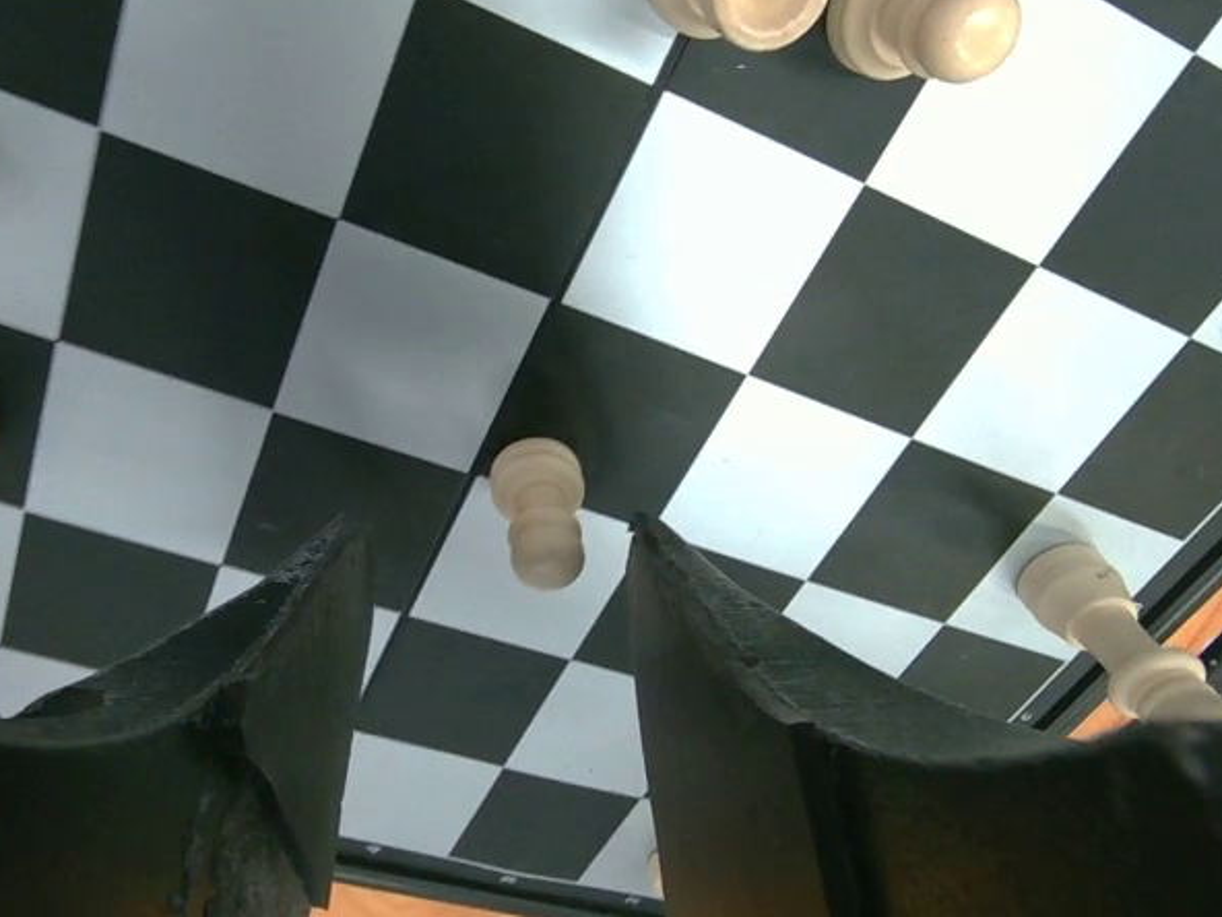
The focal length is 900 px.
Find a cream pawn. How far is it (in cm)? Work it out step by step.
Position in the image: (539, 513)
Endpoints: (506, 521), (581, 506)
Span in pixels = √((581 - 506)² + (521 - 506)²) = 76 px
Physical span ≈ 1.3 cm
Distance = focal length · physical span / span in pixels = 900 · 1.3 / 76 = 15.4 cm
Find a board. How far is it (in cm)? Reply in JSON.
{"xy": [715, 238], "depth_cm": 14.0}
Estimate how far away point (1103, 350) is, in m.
0.15
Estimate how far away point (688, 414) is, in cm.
15.7
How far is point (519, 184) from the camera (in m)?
0.13
